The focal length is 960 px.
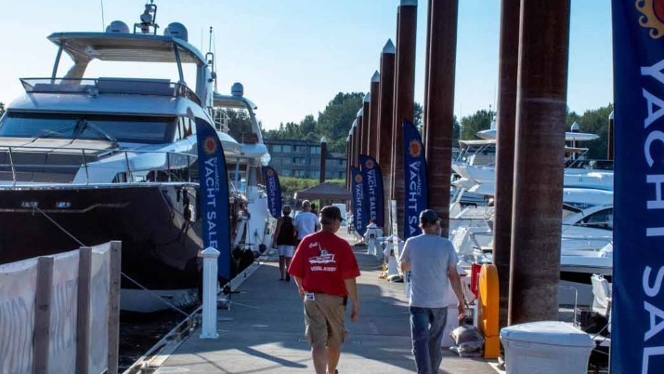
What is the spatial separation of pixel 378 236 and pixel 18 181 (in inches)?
645

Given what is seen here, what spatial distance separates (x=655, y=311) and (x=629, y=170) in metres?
0.63

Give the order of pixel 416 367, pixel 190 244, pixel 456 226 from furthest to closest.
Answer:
1. pixel 456 226
2. pixel 190 244
3. pixel 416 367

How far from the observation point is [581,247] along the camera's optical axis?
20.2 metres

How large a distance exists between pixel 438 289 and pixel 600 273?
350 inches

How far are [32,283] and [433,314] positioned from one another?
368 cm

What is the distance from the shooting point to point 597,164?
38514 mm

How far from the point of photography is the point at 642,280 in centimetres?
430

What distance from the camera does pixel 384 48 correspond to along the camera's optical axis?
3514 cm

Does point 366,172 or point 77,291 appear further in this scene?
point 366,172

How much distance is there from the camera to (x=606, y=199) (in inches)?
1000

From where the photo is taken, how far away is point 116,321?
29.8 ft

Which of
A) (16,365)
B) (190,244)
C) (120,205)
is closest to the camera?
(16,365)

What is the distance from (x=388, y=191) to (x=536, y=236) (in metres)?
24.9

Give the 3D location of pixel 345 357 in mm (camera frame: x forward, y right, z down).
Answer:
(10997, 149, 1961)

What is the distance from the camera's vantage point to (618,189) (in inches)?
171

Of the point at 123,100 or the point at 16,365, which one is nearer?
the point at 16,365

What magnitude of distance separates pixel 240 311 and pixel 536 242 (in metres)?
6.60

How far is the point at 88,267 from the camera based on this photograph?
7.88 meters

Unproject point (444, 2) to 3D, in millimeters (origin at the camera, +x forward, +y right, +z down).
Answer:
(17932, 2074, -3412)

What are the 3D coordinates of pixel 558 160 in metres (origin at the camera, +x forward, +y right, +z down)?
(9.92, 2.31, -0.27)

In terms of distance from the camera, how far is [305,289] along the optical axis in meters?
8.75

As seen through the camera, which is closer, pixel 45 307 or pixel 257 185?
pixel 45 307
